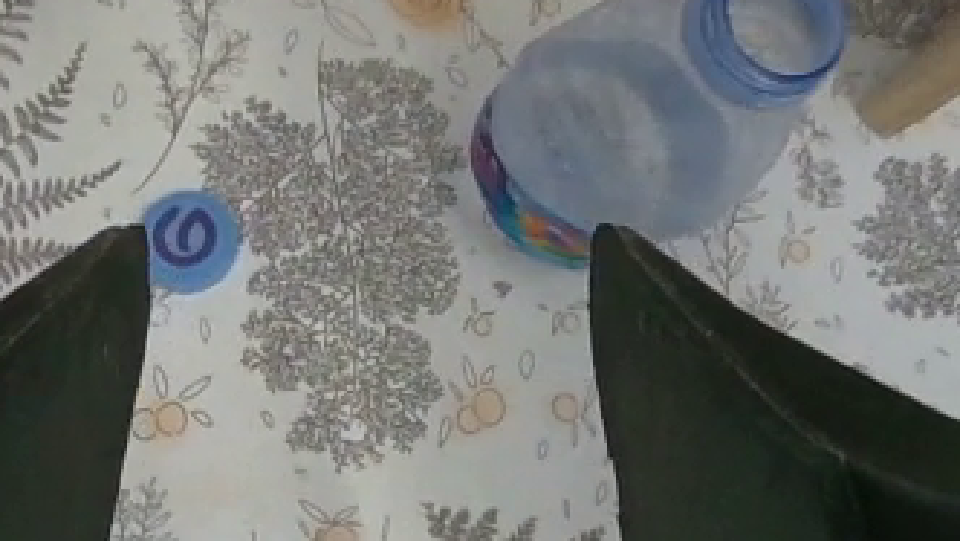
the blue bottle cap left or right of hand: Left.
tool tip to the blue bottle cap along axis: 4.5 inches.
